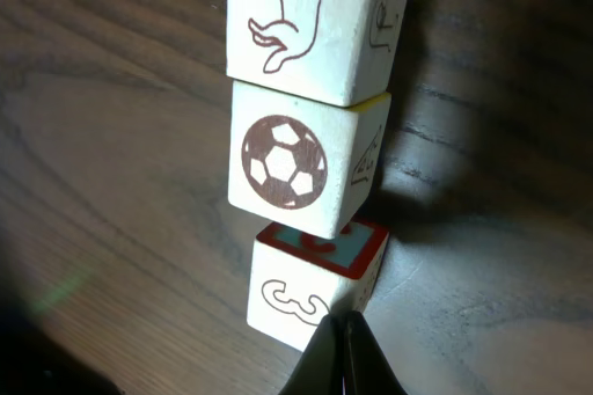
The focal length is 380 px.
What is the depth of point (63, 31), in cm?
13.2
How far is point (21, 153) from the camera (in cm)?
16.9
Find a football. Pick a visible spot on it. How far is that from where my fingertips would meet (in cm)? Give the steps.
Where the fingertips would meet: pixel (335, 344), depth ~ 9.5 cm
Football: pixel (284, 158), depth ~ 8.2 cm
Ahead = object depth - fingertip depth = 8.2 - 9.5 = -1.3 cm
Right of the fingertips ~ -1.1 cm
Down from the fingertips ~ -4.5 cm
Distance = sqrt(ahead**2 + right**2 + down**2) = sqrt((-1.3)**2 + (-1.1)**2 + (-4.5)**2) = 4.8 cm
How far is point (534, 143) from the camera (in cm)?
8.9
